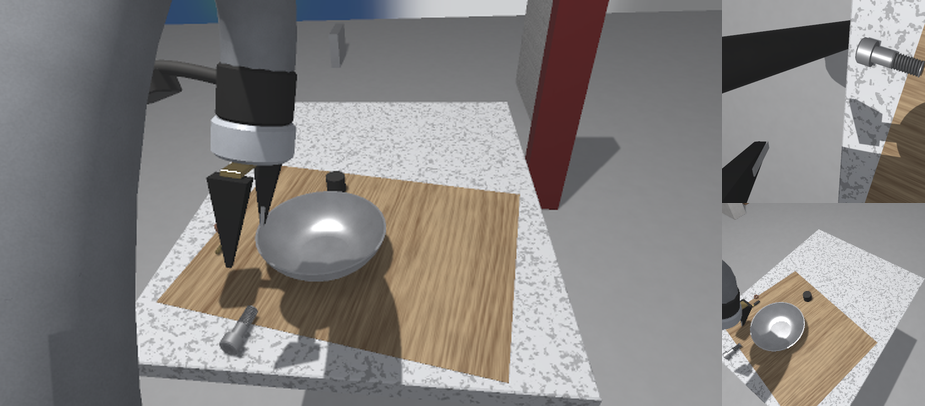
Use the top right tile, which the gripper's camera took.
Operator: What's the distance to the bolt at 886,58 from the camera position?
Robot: about 256 mm
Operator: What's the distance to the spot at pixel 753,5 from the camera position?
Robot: about 1322 mm
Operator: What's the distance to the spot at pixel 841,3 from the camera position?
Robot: about 1138 mm
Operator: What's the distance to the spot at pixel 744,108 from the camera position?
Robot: about 1530 mm
